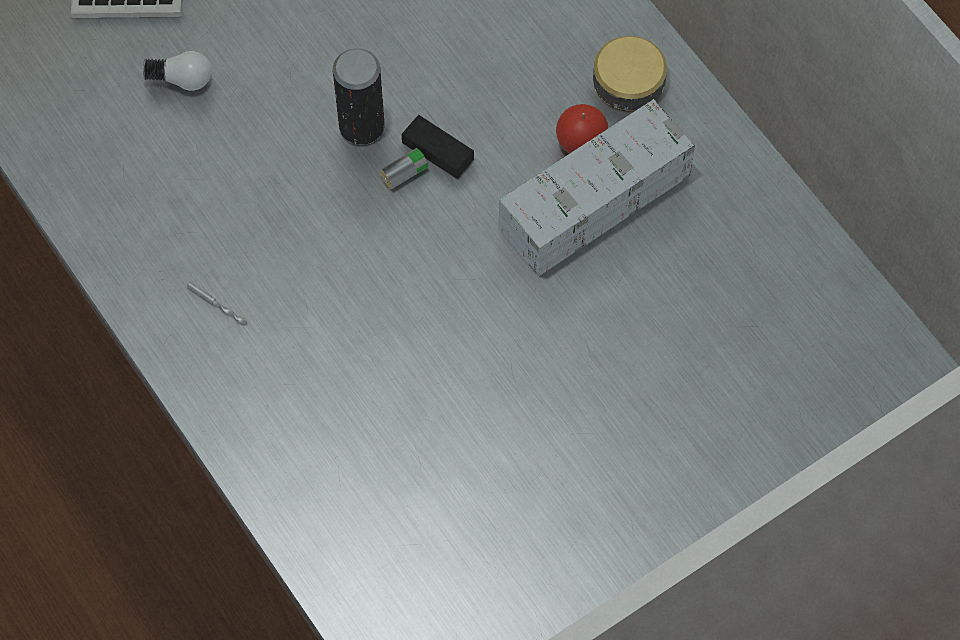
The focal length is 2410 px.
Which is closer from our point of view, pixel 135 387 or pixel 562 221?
pixel 562 221

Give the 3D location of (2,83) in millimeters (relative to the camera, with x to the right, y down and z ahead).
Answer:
(-560, -278, 2828)

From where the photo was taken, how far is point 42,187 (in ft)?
9.083

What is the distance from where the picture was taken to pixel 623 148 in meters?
2.706

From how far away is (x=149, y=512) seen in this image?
11.676 ft

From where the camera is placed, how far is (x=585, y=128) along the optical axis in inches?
107.79

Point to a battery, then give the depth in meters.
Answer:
[404,168], 2.750 meters

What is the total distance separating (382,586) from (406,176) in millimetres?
487

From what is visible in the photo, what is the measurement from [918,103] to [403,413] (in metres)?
0.709

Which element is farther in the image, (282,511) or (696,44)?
(696,44)

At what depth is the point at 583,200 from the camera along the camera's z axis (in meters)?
2.678

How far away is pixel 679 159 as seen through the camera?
2.711 meters

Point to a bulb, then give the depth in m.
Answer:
(180,70), 2.787 m

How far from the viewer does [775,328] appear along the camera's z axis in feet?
8.826

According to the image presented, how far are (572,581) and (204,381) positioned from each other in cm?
46.6

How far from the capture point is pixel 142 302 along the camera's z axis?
8.878 feet

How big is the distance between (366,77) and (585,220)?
0.953 ft

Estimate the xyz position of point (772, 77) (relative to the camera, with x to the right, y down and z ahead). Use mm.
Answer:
(379, -314, 3123)

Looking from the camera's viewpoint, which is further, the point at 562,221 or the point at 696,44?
the point at 696,44
